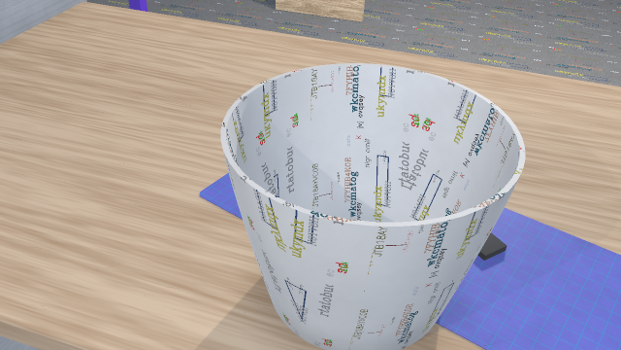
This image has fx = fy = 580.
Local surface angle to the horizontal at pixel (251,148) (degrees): 80
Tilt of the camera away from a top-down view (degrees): 54
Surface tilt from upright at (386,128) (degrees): 11
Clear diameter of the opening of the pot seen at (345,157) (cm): 23.9
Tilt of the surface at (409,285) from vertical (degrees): 11
